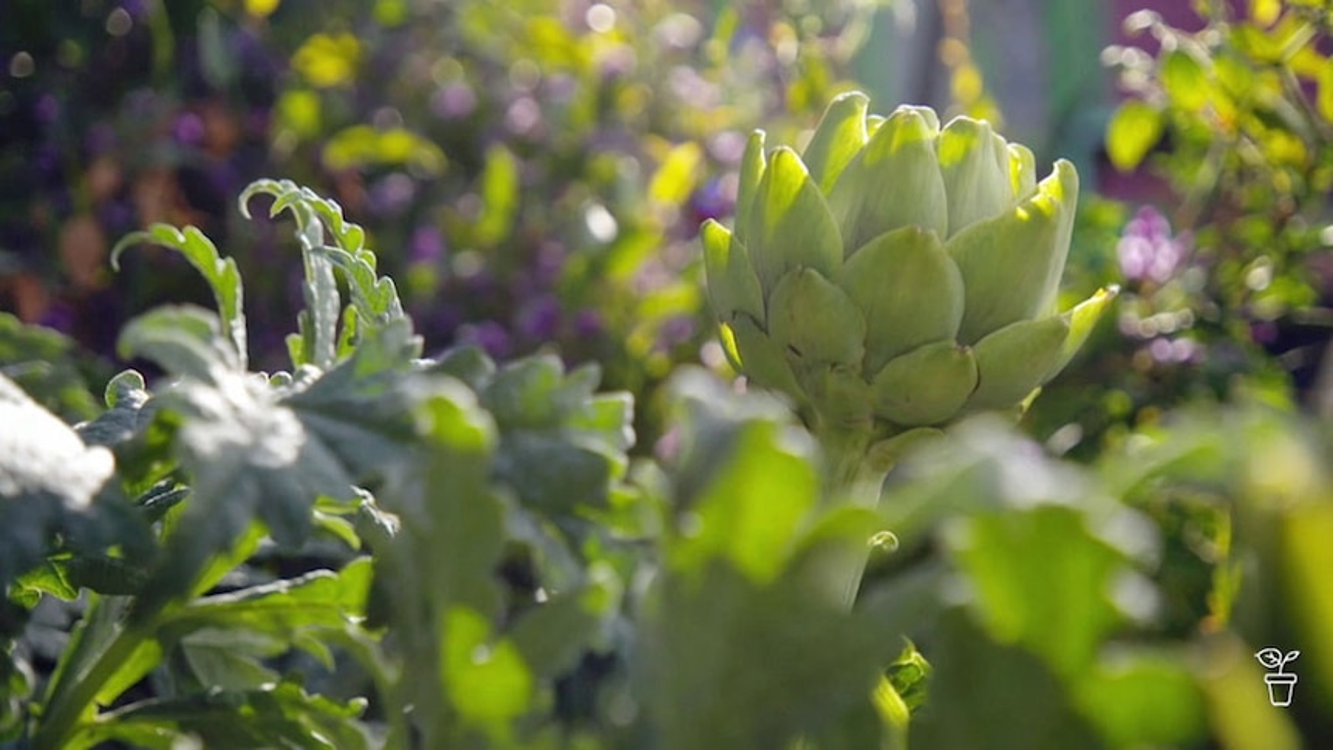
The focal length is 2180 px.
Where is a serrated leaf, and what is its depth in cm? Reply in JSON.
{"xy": [206, 268], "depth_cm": 51.3}
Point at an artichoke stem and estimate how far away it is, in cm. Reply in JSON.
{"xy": [851, 490], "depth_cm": 55.0}
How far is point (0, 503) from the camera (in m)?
0.40
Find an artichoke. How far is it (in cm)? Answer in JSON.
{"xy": [897, 269], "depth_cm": 52.3}
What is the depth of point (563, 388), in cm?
41.3
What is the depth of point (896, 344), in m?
0.53
